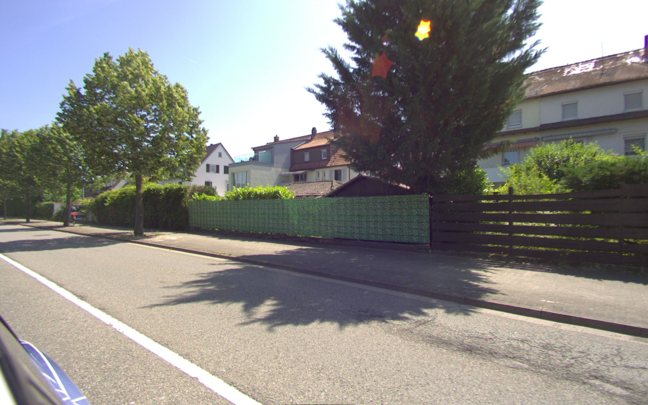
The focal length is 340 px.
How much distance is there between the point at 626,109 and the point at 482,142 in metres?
20.0

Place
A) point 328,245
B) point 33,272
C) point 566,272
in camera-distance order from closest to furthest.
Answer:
point 566,272 → point 33,272 → point 328,245

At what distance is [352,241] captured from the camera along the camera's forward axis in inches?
452

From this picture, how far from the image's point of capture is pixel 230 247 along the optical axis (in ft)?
38.0

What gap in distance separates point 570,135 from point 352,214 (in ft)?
64.0

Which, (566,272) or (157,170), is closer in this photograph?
(566,272)

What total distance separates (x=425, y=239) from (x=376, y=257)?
1.66 meters

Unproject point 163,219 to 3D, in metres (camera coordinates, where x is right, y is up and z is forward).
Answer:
(-9.13, -1.04, 19.76)

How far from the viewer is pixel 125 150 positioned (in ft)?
46.0

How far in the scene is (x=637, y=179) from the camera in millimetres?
6955

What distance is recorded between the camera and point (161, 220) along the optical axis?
66.3 feet

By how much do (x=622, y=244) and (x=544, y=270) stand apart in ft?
4.92

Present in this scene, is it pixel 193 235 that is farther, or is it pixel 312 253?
pixel 193 235

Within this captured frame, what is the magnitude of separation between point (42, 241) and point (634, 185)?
820 inches

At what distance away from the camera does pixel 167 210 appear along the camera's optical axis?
19.5 m

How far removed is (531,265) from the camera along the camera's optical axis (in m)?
7.78

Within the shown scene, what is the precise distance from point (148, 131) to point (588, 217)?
1612 cm

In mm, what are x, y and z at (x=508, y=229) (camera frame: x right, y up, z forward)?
(4668, -682, 8316)

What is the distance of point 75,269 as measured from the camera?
811 cm

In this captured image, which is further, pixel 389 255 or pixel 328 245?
pixel 328 245

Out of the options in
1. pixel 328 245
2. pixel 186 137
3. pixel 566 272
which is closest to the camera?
pixel 566 272

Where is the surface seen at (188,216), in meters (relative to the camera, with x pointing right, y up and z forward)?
(-7.20, -0.82, 18.59)

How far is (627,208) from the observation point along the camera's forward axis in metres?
6.90
